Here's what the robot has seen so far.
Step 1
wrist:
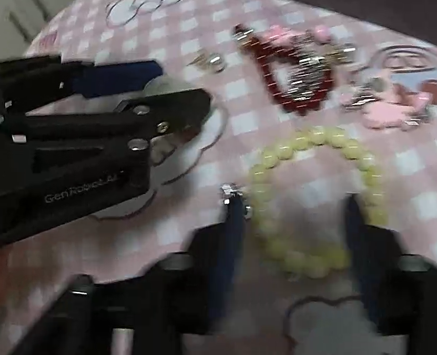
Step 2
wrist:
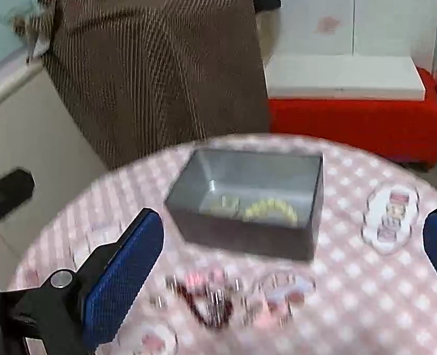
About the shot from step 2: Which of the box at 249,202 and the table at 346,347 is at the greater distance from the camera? box
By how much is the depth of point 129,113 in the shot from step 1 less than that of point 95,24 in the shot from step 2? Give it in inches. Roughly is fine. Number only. 23
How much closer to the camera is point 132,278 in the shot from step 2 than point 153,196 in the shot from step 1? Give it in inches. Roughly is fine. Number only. 3
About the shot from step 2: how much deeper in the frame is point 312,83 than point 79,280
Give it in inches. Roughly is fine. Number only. 41
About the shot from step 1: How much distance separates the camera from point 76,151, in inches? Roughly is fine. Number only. 4
